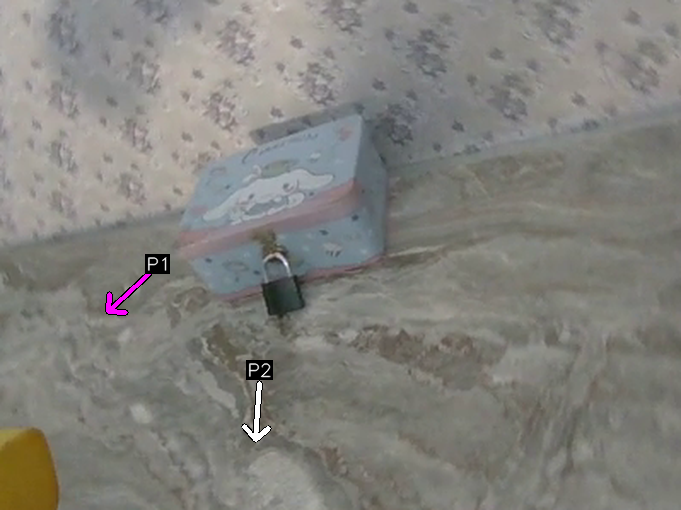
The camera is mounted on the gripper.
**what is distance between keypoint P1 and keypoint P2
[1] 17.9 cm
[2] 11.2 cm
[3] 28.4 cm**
[3]

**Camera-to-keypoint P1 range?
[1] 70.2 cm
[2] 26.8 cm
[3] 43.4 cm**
[1]

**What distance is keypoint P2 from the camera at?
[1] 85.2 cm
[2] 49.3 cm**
[2]

